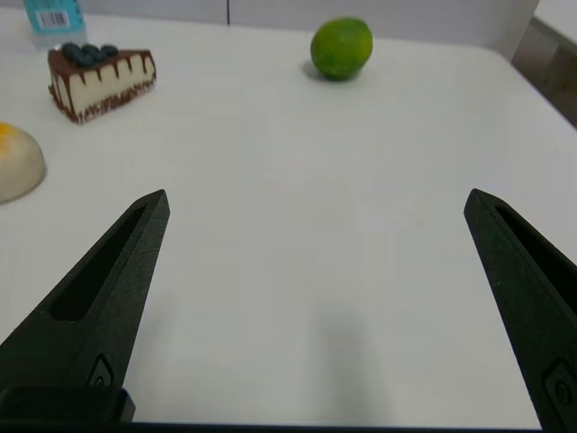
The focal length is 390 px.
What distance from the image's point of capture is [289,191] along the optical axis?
30.1 centimetres

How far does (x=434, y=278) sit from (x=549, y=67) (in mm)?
843

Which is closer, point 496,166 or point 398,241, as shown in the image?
point 398,241

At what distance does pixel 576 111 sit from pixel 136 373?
3.550 ft

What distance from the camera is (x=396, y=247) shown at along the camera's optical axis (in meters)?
0.27

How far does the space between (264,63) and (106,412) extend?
1.575 ft

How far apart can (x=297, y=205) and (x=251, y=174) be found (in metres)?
0.05

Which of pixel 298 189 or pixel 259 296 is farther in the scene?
pixel 298 189

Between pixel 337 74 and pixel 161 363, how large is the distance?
36.4cm

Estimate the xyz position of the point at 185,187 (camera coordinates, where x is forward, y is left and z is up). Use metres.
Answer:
(0.295, 0.078, 0.022)

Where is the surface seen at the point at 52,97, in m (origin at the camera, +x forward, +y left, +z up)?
(0.363, 0.223, 0.113)

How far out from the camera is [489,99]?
454 millimetres

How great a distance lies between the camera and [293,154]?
338 millimetres

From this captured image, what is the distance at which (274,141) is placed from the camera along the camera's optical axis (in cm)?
35.2

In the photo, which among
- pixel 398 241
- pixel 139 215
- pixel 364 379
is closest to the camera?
pixel 139 215

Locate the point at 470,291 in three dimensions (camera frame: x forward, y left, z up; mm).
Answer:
(242, -113, -47)

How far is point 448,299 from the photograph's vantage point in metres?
0.24

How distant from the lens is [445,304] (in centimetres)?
23.3

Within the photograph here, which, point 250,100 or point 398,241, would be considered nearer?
point 398,241

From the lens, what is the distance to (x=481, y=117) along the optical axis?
16.47 inches

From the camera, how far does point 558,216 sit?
30.4 cm

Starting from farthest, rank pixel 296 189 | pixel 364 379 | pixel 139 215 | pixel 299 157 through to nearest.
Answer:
pixel 299 157
pixel 296 189
pixel 364 379
pixel 139 215

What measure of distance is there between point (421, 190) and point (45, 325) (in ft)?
0.95
